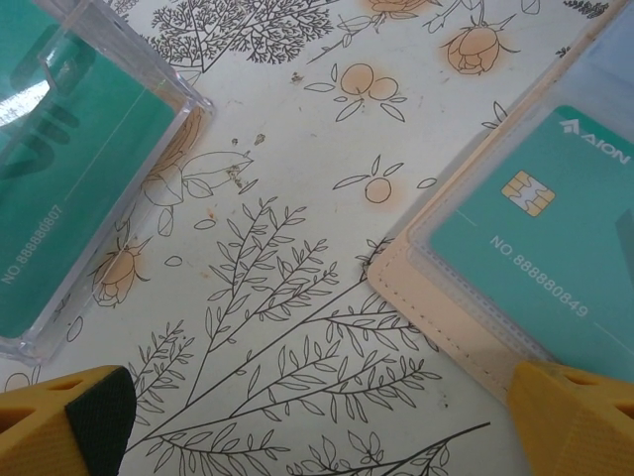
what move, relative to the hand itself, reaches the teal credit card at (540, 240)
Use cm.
5.7 centimeters to the right, 2.8 centimeters up and 2.2 centimeters forward
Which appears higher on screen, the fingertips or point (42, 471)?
the fingertips
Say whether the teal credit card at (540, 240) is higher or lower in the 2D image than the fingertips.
higher
